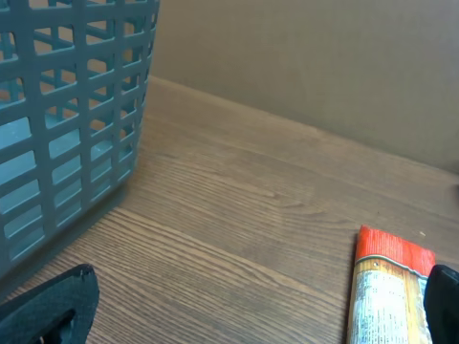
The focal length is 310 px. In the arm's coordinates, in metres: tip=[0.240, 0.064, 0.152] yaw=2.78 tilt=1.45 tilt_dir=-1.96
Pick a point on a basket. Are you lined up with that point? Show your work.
Basket: pixel (50, 57)
Where the gripper would land if lowered vertically: below the picture
Offset right in the picture ~ -0.121 m
Offset up in the picture ~ 0.118 m
Picture right, in the arm's axes = (cos(yaw), sin(yaw)) = (cos(2.78), sin(2.78)) = (-0.935, 0.354)
Picture up, in the arm's axes = (-sin(yaw), cos(yaw)) = (-0.354, -0.935)
Move = offset right * picture right + offset up * picture up = -0.121 * (-0.935, 0.354) + 0.118 * (-0.354, -0.935) = (0.071, -0.153) m
Target = tip + move = (0.240, 0.064) + (0.071, -0.153) = (0.311, -0.089) m
Length of the move = sqrt(0.071**2 + (-0.153)**2) = 0.169 m
Lined up (within 0.02 m)? 0.169 >= 0.02, so no
